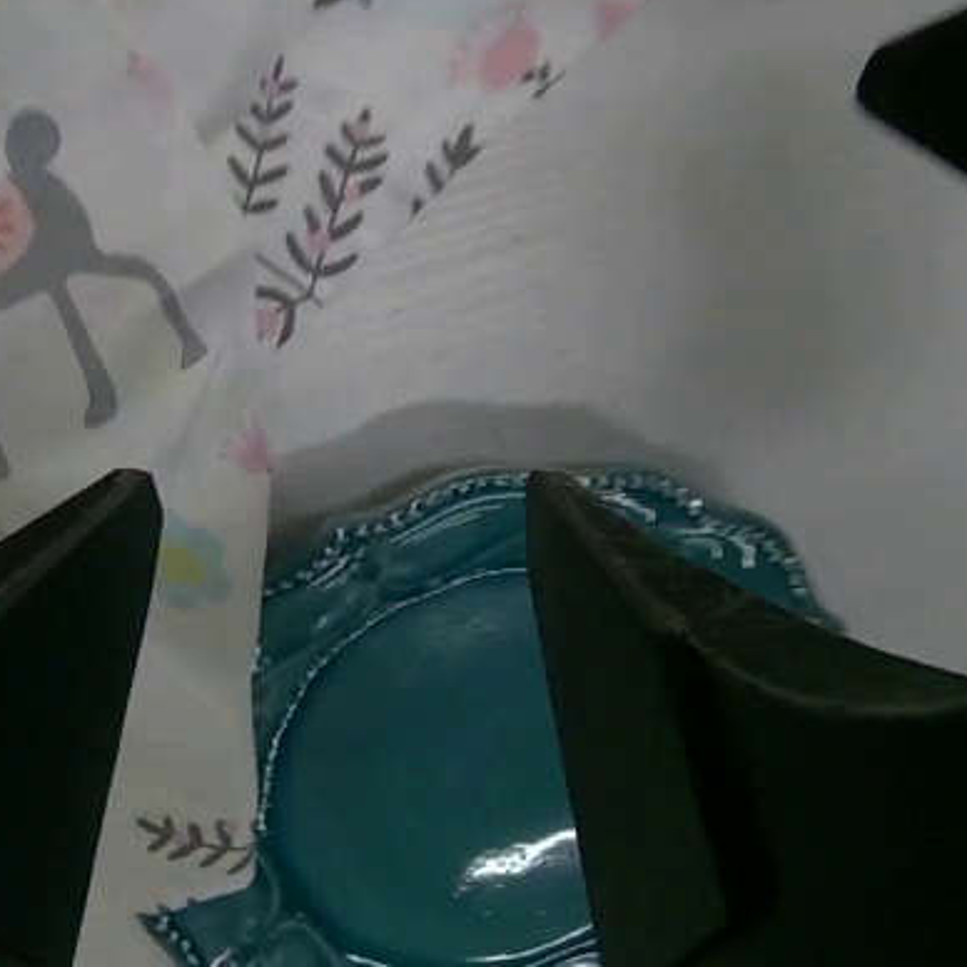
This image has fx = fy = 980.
Operator: How far are the tips of the gripper jaws from the plate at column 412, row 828? Roughly is fine.
Robot: 17 cm
